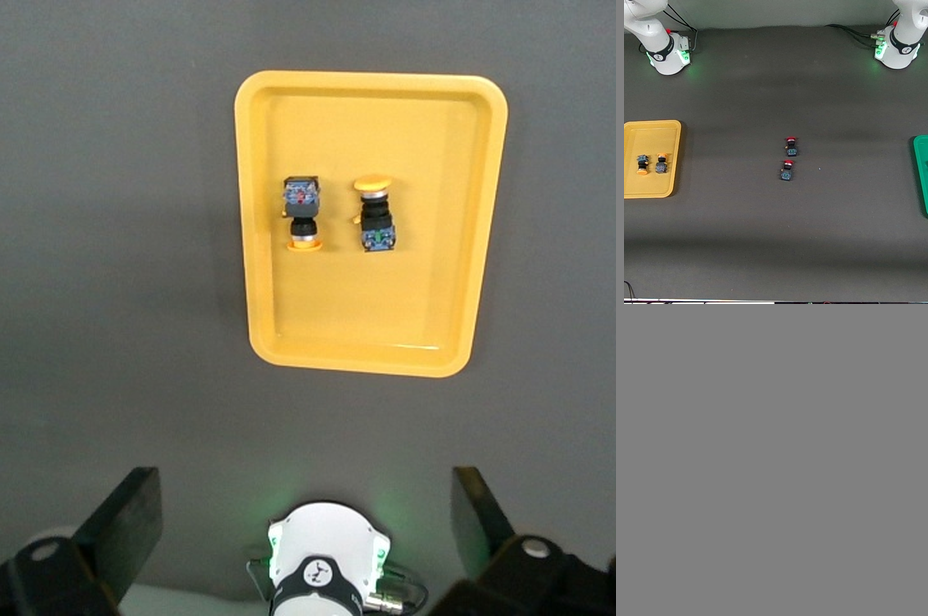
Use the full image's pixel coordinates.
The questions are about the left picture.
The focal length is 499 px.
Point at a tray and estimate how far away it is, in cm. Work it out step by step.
Pixel: (365, 141)
Edge pixels: (363, 372), (372, 73)
Size in pixels = √((372 - 363)² + (372 - 73)²) = 299 px
Real size ≈ 33.3 cm
Depth = focal length × real size / size in pixels = 499 × 33.3 / 299 = 55.6 cm
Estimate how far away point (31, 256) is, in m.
0.626
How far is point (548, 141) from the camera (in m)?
0.499
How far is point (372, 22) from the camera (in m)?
0.472
